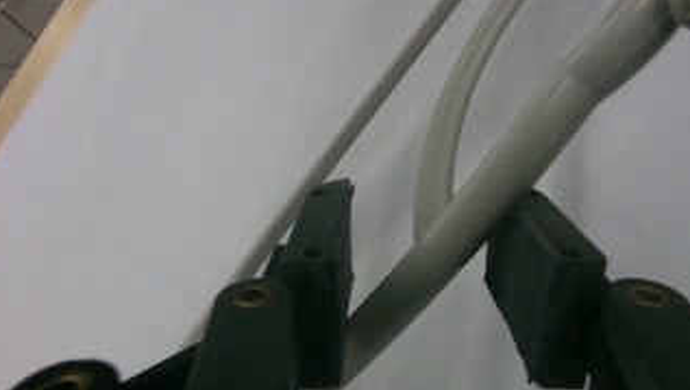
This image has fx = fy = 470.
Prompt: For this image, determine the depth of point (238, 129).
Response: Roughly 249 millimetres.

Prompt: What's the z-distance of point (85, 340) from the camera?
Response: Roughly 229 millimetres.

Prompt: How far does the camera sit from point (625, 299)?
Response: Roughly 65 millimetres.

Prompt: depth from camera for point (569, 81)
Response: Roughly 81 millimetres.

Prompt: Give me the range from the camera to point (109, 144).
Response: Roughly 291 millimetres.

